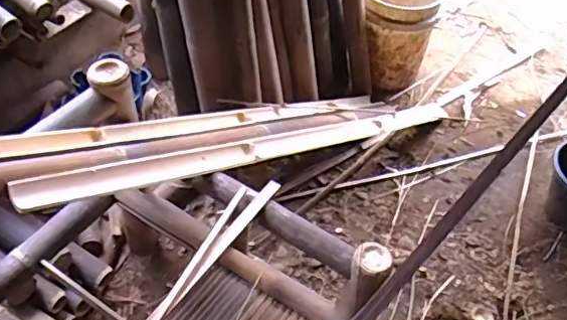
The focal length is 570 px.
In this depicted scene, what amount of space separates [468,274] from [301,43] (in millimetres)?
828

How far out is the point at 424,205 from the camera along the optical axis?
176.3cm

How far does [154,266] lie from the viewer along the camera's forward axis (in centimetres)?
156.6

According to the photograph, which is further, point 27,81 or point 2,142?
point 27,81

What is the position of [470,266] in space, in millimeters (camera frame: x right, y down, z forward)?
(539, 305, 1641)

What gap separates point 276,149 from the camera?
1373 mm

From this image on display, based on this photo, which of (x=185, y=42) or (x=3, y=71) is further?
(x=3, y=71)

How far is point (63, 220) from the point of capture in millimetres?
1244

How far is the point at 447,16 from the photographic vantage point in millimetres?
2464

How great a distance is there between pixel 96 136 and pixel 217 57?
47.9 cm

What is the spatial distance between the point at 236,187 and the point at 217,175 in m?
0.05

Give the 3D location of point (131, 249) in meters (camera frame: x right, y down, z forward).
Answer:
(-0.412, 0.241, 1.556)

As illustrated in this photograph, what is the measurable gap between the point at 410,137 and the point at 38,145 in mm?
1270

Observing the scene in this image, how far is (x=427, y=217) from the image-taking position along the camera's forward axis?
67.53 inches

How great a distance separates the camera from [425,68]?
2.19m

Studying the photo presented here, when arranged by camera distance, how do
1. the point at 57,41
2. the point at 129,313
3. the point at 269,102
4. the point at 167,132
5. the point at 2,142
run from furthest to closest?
1. the point at 57,41
2. the point at 269,102
3. the point at 129,313
4. the point at 167,132
5. the point at 2,142

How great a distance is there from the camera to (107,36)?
1.99m

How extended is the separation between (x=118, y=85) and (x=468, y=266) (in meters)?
1.09

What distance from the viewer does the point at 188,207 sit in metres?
1.69

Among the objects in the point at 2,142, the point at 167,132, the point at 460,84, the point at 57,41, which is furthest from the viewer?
the point at 460,84

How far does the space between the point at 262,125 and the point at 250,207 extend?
34.4 centimetres

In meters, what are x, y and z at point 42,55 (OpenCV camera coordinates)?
(-0.753, -0.325, 1.807)

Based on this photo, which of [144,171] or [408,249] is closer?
[144,171]
